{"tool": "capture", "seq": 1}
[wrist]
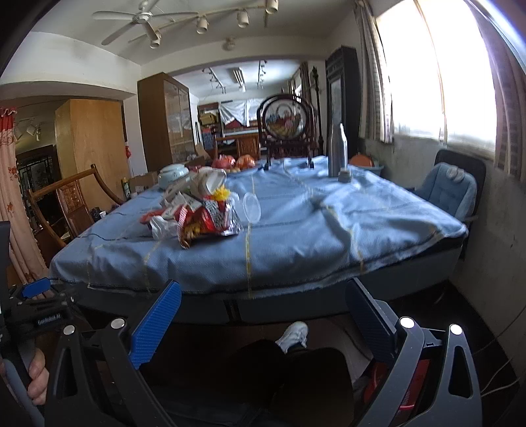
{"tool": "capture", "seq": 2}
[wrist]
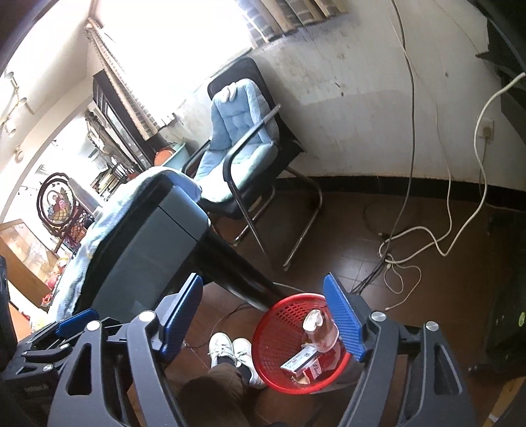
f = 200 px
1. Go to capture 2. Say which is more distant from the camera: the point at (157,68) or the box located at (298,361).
the point at (157,68)
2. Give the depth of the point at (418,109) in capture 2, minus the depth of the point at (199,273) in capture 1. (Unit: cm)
24 cm
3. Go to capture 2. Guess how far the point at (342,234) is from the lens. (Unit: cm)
94 cm
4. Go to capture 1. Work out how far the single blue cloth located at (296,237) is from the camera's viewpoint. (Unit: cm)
30 cm
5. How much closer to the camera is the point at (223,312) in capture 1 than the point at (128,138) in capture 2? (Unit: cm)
140 cm
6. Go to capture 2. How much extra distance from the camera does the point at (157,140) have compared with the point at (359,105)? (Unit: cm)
101 cm
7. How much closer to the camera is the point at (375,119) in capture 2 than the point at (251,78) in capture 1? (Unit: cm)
306 cm
